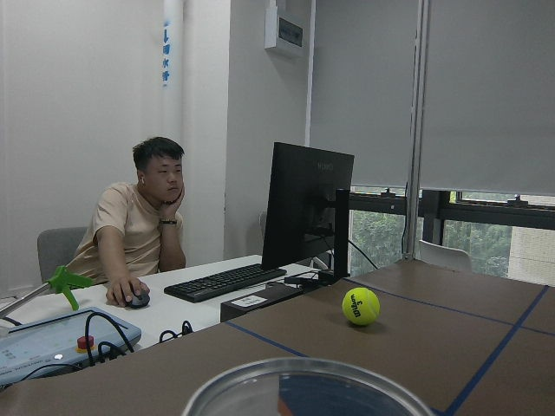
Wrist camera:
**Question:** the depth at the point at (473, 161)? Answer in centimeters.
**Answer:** 227.7cm

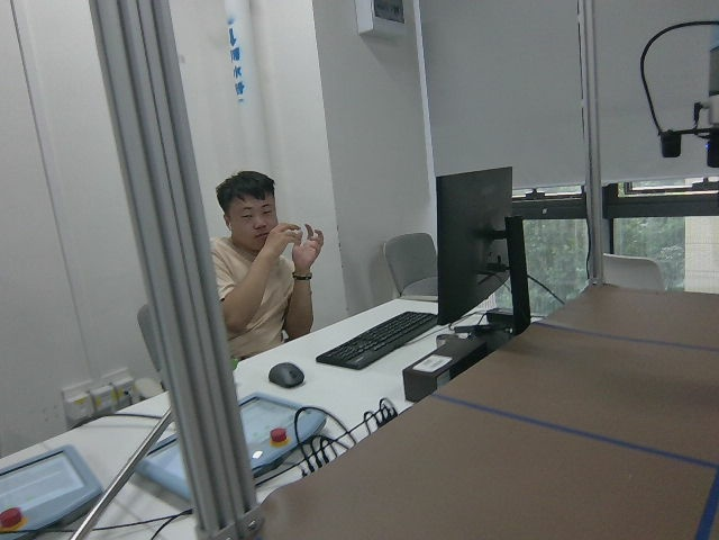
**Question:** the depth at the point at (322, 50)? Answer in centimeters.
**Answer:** 232.3cm

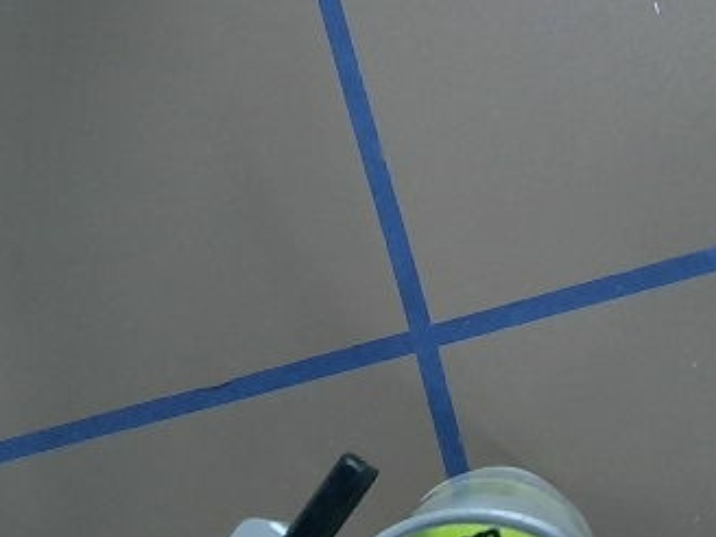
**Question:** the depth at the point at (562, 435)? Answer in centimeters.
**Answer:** 42.5cm

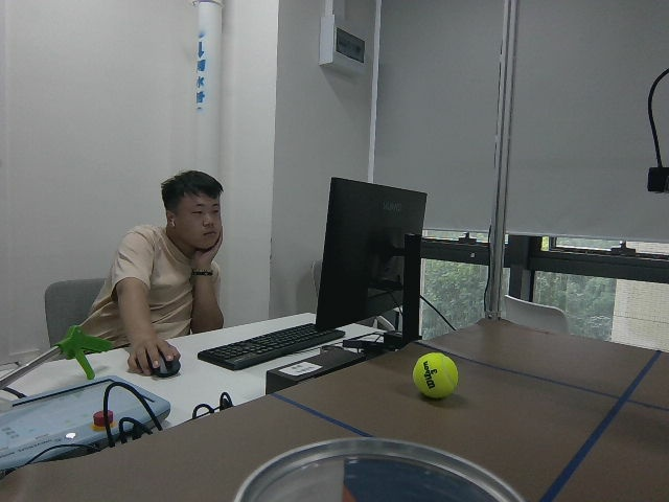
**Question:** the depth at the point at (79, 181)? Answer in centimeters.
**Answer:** 225.6cm

